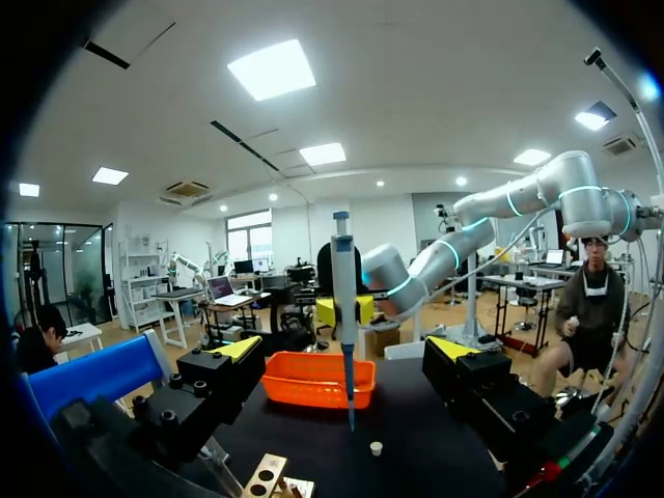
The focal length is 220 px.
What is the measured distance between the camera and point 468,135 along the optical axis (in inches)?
91.49

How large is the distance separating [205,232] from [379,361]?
6231 millimetres

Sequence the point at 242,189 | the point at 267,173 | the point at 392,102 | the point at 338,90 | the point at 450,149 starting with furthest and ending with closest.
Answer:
1. the point at 242,189
2. the point at 267,173
3. the point at 450,149
4. the point at 392,102
5. the point at 338,90

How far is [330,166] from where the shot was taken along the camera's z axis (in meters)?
3.529

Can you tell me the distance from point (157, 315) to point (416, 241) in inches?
239.81

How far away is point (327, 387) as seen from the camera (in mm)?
430

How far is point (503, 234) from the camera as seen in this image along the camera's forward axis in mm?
4793

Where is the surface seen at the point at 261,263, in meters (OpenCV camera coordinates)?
(-2.104, 0.097, 5.495)

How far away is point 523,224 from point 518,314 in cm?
362.7

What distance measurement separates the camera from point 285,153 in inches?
111.31

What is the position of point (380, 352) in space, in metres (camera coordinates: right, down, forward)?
(0.403, 0.996, 2.193)

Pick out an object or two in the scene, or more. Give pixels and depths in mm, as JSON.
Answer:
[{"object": "pipette", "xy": [344, 301], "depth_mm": 230}]

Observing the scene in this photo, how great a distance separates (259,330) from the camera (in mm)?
2775

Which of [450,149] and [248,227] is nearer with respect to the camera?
[450,149]

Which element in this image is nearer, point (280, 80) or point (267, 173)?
point (280, 80)

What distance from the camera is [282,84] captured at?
1363 mm

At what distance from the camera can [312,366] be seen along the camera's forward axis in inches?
22.98

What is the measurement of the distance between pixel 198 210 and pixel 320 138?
12.364 ft
